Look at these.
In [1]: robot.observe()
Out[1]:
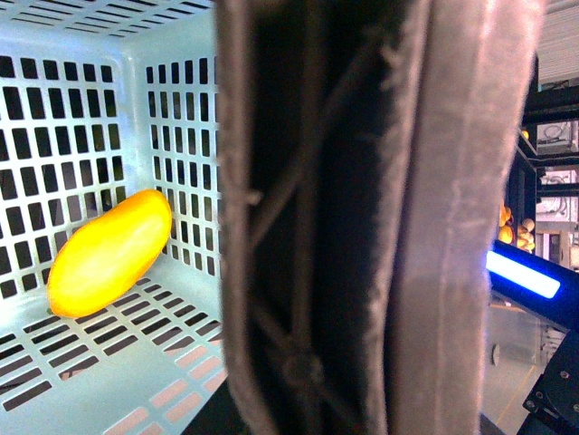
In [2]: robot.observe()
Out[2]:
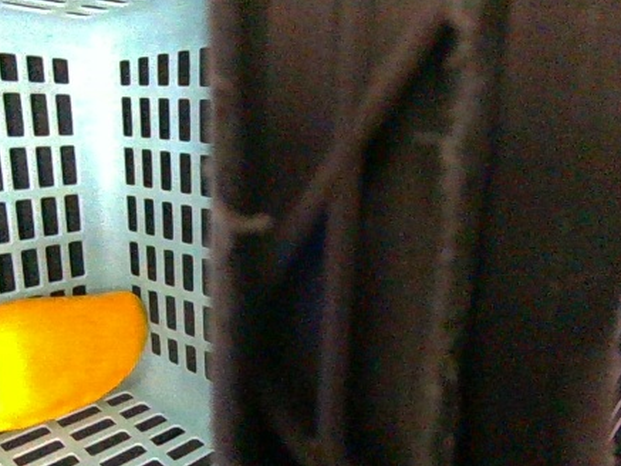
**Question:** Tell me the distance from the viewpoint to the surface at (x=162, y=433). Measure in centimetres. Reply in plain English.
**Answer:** I'd say 29.3 cm.

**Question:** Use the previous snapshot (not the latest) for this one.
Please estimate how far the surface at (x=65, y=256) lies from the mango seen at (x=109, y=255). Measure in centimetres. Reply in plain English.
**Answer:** Just about 3.0 cm.

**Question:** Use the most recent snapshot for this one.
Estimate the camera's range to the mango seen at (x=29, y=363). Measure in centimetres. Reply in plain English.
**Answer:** 27.2 cm.

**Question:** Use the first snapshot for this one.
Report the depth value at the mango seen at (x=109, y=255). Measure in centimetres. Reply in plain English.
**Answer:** It's roughly 27.8 cm from the lens.

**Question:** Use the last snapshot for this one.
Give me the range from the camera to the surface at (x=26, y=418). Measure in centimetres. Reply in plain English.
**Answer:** 27.1 cm.

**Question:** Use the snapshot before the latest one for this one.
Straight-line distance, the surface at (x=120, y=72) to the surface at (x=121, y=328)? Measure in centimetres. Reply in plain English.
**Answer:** My estimate is 20.3 cm.

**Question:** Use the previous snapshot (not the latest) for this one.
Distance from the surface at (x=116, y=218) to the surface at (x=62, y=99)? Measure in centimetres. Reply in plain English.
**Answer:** Somewhere around 9.6 cm.

